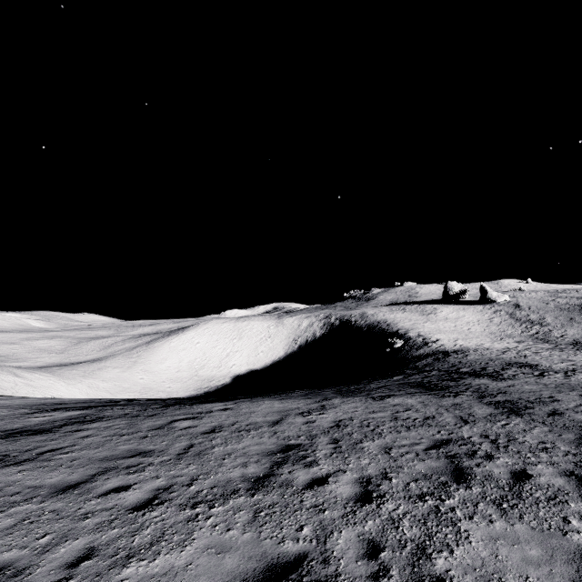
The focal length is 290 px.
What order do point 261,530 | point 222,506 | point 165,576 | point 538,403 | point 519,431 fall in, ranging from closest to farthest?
point 165,576, point 261,530, point 222,506, point 519,431, point 538,403

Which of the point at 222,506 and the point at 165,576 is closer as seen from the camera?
the point at 165,576

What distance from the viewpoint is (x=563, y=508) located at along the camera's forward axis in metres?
4.80

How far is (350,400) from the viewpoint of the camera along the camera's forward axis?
1295 cm

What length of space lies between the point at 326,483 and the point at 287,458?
1.50m

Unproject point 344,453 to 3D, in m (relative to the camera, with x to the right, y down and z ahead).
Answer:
(1.34, 4.10, 7.35)

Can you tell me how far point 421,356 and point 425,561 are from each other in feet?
133

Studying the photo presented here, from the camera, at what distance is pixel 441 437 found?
26.6 feet

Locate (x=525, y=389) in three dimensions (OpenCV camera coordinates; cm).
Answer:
(1139, 480, 1415)

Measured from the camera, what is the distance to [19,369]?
63.0 meters

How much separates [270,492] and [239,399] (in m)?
10.1

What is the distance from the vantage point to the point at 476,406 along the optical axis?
11086mm

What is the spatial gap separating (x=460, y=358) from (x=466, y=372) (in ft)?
37.6

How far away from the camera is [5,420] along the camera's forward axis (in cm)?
1186

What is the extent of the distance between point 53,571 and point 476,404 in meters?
13.0

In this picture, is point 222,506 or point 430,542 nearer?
point 430,542

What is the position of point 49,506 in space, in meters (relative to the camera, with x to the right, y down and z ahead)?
(-4.56, 4.08, 5.50)

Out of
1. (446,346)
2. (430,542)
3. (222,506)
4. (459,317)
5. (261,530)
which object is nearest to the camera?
(430,542)

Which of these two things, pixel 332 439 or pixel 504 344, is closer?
pixel 332 439

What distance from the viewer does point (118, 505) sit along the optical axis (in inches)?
215

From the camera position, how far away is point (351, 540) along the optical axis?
4.27 m

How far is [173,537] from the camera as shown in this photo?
4488 mm

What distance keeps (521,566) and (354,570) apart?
83.4 inches
